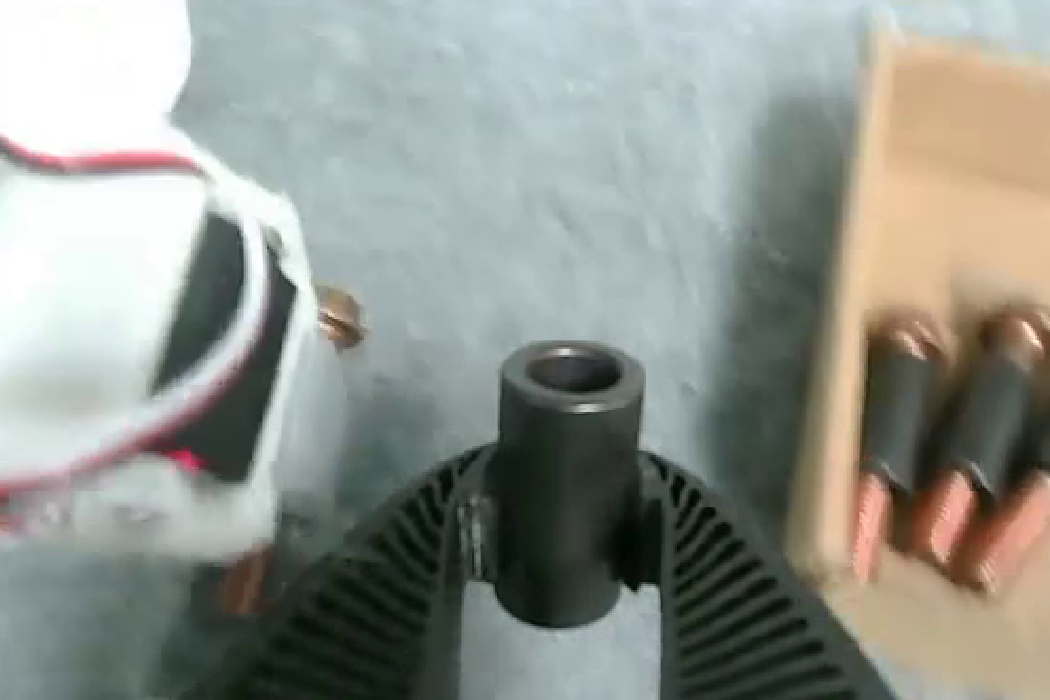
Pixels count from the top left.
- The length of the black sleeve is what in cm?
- 3.9cm
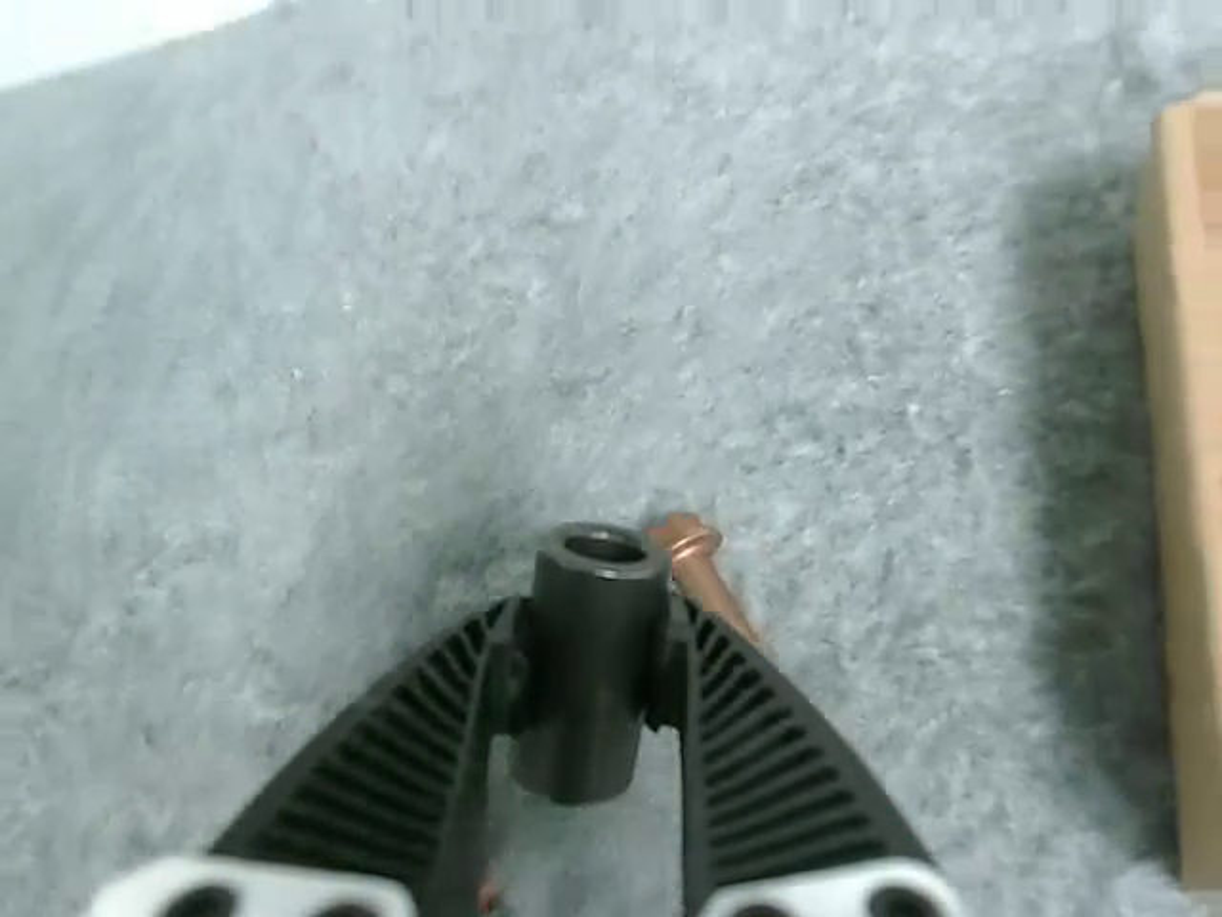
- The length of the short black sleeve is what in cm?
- 3.7cm
